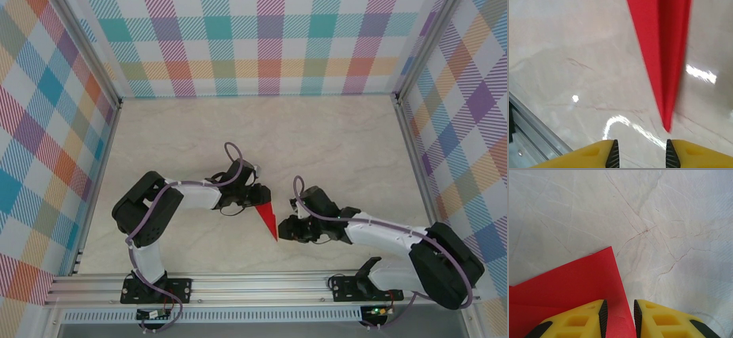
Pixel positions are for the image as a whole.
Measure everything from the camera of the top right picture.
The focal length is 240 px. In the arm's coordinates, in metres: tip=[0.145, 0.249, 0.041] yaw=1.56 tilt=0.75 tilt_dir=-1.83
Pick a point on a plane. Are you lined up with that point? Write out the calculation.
Plane: at (656, 6)
Where the gripper would land if lowered straight down: (691, 115)
Offset right in the picture ≈ -0.021 m
Offset up in the picture ≈ 0.053 m
Picture right, in the arm's axes = (cos(yaw), sin(yaw)) = (cos(1.56), sin(1.56)) = (0.011, 1.000)
Picture up, in the arm's axes = (-sin(yaw), cos(yaw)) = (-1.000, 0.011)
Move = offset right × picture right + offset up × picture up = -0.021 × (0.011, 1.000) + 0.053 × (-1.000, 0.011) = (-0.053, -0.020) m
Goal = tip + move = (0.145, 0.249) + (-0.053, -0.020) = (0.092, 0.229) m
Distance to move = √((-0.053)² + (-0.020)²) = 0.057 m
Lined up (within 0.02 m)? 0.057 ≥ 0.02, so no
